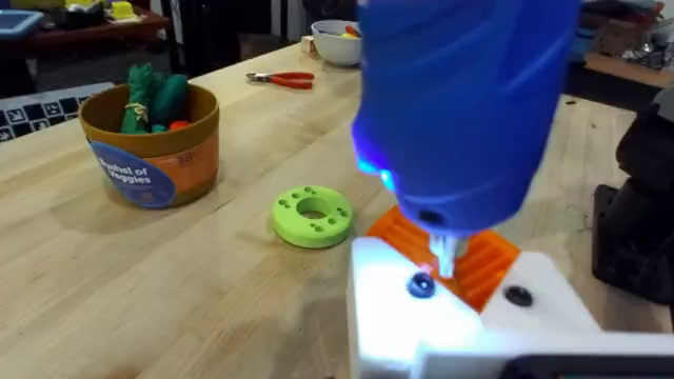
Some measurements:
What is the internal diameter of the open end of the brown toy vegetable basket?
125 mm.

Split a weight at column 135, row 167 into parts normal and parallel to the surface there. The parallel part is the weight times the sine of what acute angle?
86°.

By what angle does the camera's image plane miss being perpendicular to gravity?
54°.

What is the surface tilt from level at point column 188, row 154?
85°.

